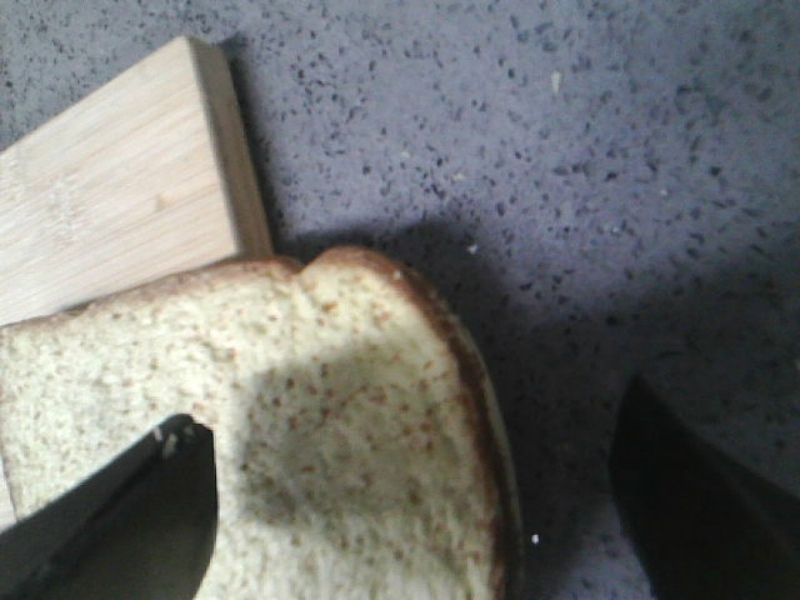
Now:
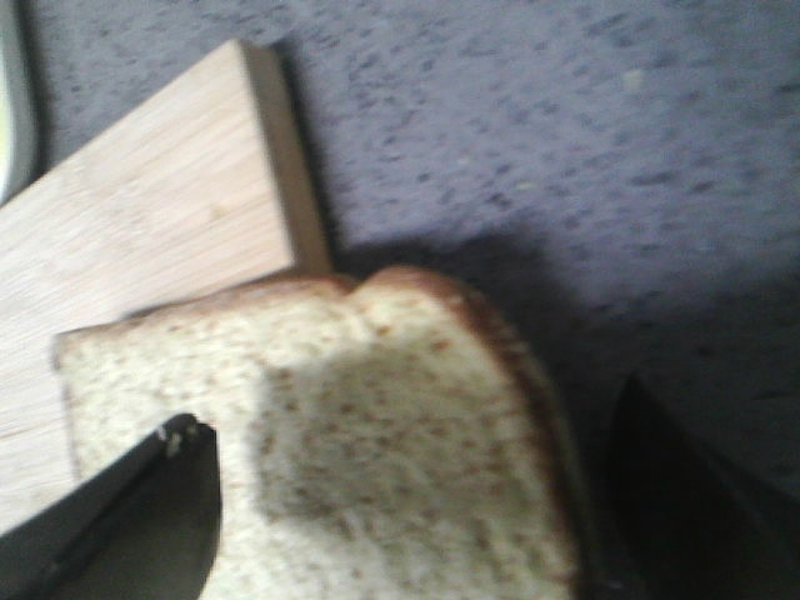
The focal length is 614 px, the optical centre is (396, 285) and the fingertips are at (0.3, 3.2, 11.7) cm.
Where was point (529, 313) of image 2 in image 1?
[461, 293]
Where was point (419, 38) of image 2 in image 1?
[364, 40]
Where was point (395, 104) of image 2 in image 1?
[341, 101]
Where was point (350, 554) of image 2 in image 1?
[290, 523]
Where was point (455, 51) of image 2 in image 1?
[398, 53]
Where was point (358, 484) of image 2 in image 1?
[299, 455]
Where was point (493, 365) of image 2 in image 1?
[429, 333]
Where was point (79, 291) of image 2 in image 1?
[11, 288]
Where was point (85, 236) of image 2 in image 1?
[19, 231]
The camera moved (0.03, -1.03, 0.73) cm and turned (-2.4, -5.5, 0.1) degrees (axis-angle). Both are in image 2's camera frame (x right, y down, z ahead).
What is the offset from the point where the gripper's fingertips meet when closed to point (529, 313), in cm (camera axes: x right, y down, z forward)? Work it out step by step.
Same point in image 1: (461, 293)
Lens distortion: small
Corrected for the turn = (461, 293) rotated by (2.4, 5.5, -0.1) degrees = (521, 267)
Disparity in y = 267 − 313 = -46 px
Pixels from centre = 267 − 285 = -18 px
Depth = (focal length × move down − pixels from centre × move ahead) / disparity = (614 × (-1.03) − (-18) × 0.73) / (-46) = (-632.42 − (-13.14)) / (-46) = -619.28 / (-46) = 13.5 cm
Right of the camera = (x − centre x) × depth / focal length = (529 − 396) × 13.5 / 614 = 2.9 cm
Down from the camera = (y − centre y) × depth / focal length = (313 − 285) × 13.5 / 614 = 0.6 cm
Offset = (right, down, depth) − fingertips = (2.9, 0.6, 13.5) − (0.3, 3.2, 11.7) = (2.6, -2.6, 1.8) cm
Between the fingers? no
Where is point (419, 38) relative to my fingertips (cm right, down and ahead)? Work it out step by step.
Same point in image 1: (364, 40)
Lens distortion: small
Corrected for the turn = (364, 40) rotated by (2.4, 5.5, -0.1) degrees = (422, 10)
Disparity in y = 10 − 38 = -28 px
Pixels from centre = 10 − 285 = -275 px
Depth = (focal length × move down − pixels from centre × move ahead) / disparity = (614 × (-1.03) − (-275) × 0.73) / (-28) = (-632.42 − (-200.75)) / (-28) = -431.67 / (-28) = 15.4 cm
Right of the camera = (x − centre x) × depth / focal length = (419 − 396) × 15.4 / 614 = 0.6 cm
Down from the camera = (y − centre y) × depth / focal length = (38 − 285) × 15.4 / 614 = -6.2 cm
Offset = (right, down, depth) − fingertips = (0.6, -6.2, 15.4) − (0.3, 3.2, 11.7) = (0.3, -9.4, 3.7) cm
Between the fingers? no
